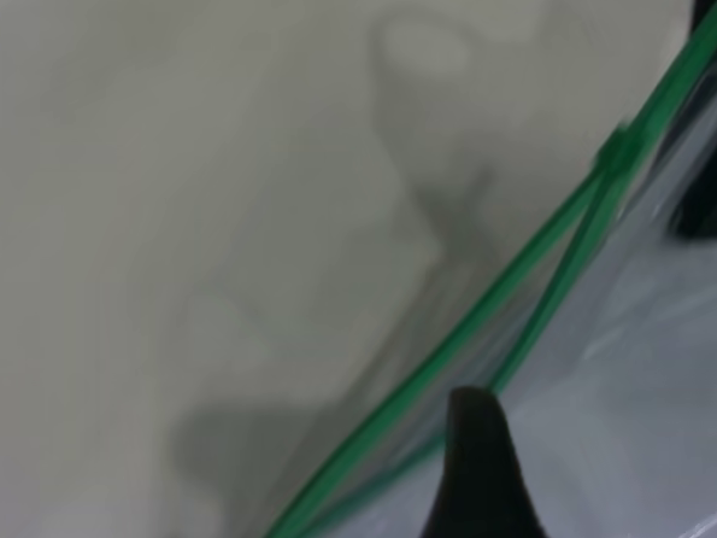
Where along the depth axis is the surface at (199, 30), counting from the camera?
around 36.9cm

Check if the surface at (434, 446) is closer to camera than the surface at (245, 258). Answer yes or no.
yes

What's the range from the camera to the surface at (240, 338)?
around 32.9cm

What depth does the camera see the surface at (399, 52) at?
around 37.1cm

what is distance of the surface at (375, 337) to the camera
around 33.2cm

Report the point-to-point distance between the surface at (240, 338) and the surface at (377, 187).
around 9.6cm

